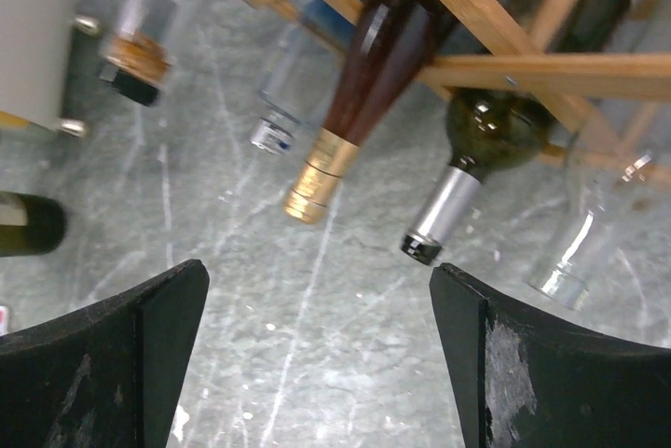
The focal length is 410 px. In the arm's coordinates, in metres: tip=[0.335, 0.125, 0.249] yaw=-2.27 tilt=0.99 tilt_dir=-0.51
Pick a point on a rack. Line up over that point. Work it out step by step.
Rack: pixel (650, 77)
Spot straight below the gripper: (400, 264)
Error right in the picture ≈ 0.121 m
Error up in the picture ≈ 0.073 m
Picture right, in the arm's axes = (cos(yaw), sin(yaw)) = (cos(-2.27), sin(-2.27)) = (-0.644, -0.765)
Picture up, in the arm's axes = (-sin(yaw), cos(yaw)) = (0.765, -0.644)
Move = error right * picture right + error up * picture up = 0.121 * (-0.644, -0.765) + 0.073 * (0.765, -0.644) = (-0.022, -0.140) m
New position = tip + move = (0.335, 0.125) + (-0.022, -0.140) = (0.313, -0.015) m
Length of the move = sqrt((-0.022)^2 + (-0.140)^2) = 0.142 m
Lined up before moving (within 0.02 m)? 0.142 >= 0.02, so no
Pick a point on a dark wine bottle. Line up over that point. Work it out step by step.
Dark wine bottle: pixel (403, 27)
Spot straight below the gripper: (400, 264)
Error right in the picture ≈ 0.024 m
Error up in the picture ≈ 0.138 m
Picture right, in the arm's axes = (cos(yaw), sin(yaw)) = (cos(-2.27), sin(-2.27)) = (-0.644, -0.765)
Picture up, in the arm's axes = (-sin(yaw), cos(yaw)) = (0.765, -0.644)
Move = error right * picture right + error up * picture up = 0.024 * (-0.644, -0.765) + 0.138 * (0.765, -0.644) = (0.090, -0.107) m
New position = tip + move = (0.335, 0.125) + (0.090, -0.107) = (0.425, 0.018) m
Length of the move = sqrt(0.090^2 + (-0.107)^2) = 0.140 m
Lined up before moving (within 0.02 m)? 0.140 >= 0.02, so no
